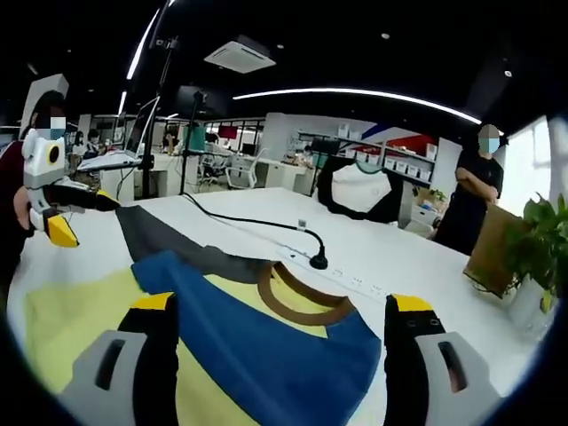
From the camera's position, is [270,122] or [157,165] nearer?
[157,165]

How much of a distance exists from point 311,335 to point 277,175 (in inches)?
130.91

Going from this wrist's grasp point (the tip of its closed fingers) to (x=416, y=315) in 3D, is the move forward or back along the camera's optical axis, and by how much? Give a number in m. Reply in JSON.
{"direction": "back", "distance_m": 0.062}

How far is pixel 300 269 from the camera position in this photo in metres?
0.328

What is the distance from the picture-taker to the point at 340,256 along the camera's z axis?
0.403 meters

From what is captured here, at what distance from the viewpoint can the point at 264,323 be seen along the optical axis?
191 millimetres

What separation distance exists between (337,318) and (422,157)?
483.4cm

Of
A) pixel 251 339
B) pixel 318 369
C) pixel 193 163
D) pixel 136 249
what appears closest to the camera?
pixel 318 369

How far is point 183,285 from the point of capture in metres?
0.209

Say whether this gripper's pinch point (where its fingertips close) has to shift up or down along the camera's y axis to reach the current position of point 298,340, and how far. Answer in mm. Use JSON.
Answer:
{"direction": "down", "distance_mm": 88}

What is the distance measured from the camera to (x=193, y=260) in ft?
0.878

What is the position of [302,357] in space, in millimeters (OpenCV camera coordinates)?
(21, 150, 150)

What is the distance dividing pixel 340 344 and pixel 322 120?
5.897m

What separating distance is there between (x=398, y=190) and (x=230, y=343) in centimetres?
92.4

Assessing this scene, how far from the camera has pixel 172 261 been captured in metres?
0.244

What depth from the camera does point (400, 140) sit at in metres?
3.948

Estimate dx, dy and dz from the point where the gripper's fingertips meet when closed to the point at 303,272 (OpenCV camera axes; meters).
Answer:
(0.026, 0.053, 0.191)

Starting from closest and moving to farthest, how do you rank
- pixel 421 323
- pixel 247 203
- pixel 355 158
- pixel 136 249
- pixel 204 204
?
pixel 421 323
pixel 136 249
pixel 204 204
pixel 247 203
pixel 355 158

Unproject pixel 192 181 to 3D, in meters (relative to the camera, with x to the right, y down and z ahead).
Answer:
(-1.066, -0.361, 2.020)

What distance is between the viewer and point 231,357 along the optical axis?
0.133m

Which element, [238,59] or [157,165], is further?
[238,59]

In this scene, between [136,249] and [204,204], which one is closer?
[136,249]

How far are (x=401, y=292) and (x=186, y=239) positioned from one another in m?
0.439

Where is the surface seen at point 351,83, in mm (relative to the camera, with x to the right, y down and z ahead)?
(1374, -2531, 2879)

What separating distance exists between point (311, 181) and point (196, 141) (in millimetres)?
2887

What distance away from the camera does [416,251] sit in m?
0.499

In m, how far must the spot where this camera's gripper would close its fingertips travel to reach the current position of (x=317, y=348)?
0.104
